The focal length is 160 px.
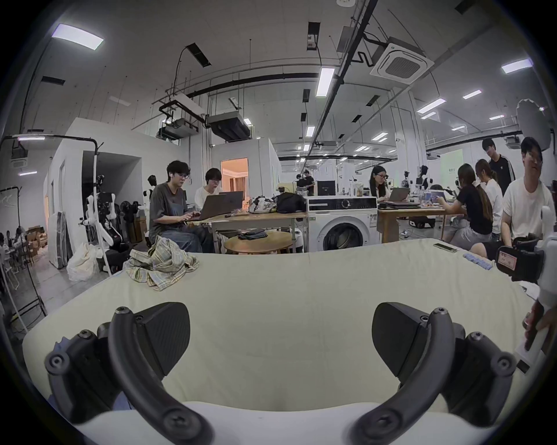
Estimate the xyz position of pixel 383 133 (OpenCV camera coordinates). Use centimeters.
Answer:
(449.0, -382.2, 548.1)

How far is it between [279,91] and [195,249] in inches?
258.15

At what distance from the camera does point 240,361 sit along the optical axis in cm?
24.9

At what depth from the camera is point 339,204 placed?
46.94 inches

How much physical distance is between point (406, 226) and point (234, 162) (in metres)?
6.143

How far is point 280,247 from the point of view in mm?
1413

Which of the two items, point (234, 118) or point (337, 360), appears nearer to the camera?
point (337, 360)

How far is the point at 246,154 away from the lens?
5803 mm

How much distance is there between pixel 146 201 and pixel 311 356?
378.9 centimetres

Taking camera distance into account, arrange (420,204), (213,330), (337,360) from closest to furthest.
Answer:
(337,360) < (213,330) < (420,204)

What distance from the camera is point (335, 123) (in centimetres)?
720.1

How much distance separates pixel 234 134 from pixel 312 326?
602.5cm

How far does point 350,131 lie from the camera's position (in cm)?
728.5

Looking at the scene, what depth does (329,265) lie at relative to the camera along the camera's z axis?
2.299ft

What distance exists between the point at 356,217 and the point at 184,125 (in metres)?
5.496

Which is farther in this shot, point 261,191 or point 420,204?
point 261,191

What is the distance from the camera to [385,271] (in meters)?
0.565

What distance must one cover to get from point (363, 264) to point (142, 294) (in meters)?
0.909

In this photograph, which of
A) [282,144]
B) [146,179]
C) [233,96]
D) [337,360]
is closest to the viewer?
[337,360]

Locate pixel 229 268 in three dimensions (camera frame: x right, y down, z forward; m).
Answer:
(-0.224, 0.211, 0.719)

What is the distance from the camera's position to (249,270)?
0.697 m

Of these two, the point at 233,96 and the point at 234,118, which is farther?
the point at 233,96

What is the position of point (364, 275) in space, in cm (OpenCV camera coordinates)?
(33.3, 20.4, 56.4)
